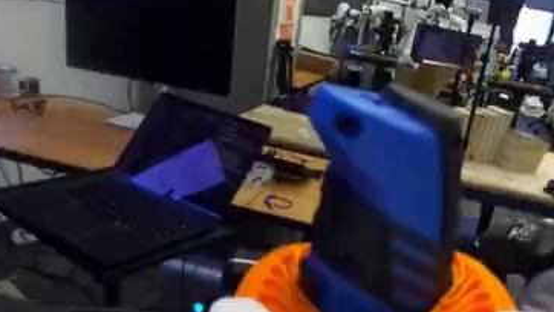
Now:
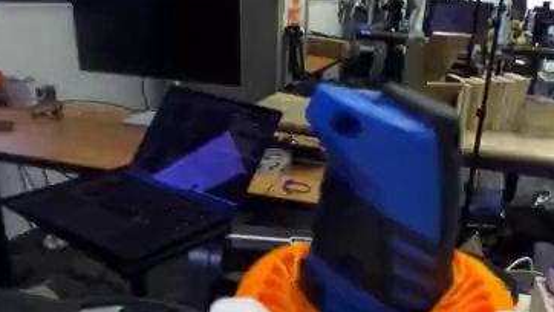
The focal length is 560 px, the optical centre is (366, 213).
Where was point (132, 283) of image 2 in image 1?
[105, 288]
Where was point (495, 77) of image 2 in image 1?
[479, 108]
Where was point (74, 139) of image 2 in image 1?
[54, 136]
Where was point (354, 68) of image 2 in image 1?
hidden
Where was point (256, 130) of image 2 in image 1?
[243, 143]
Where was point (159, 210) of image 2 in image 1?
[140, 215]
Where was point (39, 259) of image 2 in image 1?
[4, 254]
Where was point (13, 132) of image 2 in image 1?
out of view
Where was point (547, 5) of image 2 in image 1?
[533, 42]
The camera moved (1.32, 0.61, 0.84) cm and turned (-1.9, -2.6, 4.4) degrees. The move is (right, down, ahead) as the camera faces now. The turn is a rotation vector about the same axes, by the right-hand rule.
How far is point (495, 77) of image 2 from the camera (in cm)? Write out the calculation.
In image 1: (479, 108)
Lens distortion: small
Without the rotation = (479, 108) rotated by (1.9, 2.6, -4.4) degrees = (497, 78)
Shift in x = 497 − 495 = 2 px, too small to triangulate
Depth by eye ≈ 237.7 cm
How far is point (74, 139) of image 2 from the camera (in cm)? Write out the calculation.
In image 1: (54, 136)
Lens distortion: small
Without the rotation = (54, 136) rotated by (1.9, 2.6, -4.4) degrees = (80, 142)
Shift in x = 80 − 74 = 6 px, too small to triangulate
Depth by eye ≈ 153.2 cm
